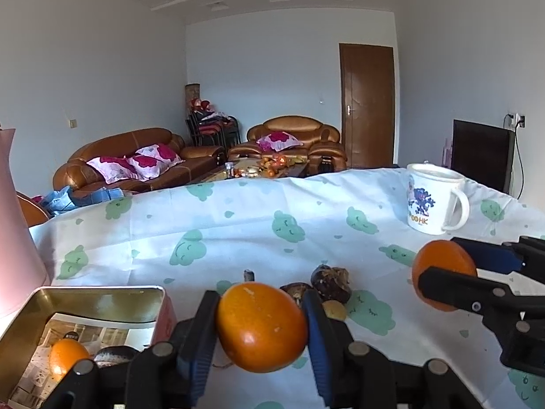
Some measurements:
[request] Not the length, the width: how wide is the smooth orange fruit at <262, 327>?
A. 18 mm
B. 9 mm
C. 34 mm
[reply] C
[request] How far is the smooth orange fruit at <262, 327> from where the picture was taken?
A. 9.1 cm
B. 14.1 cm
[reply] A
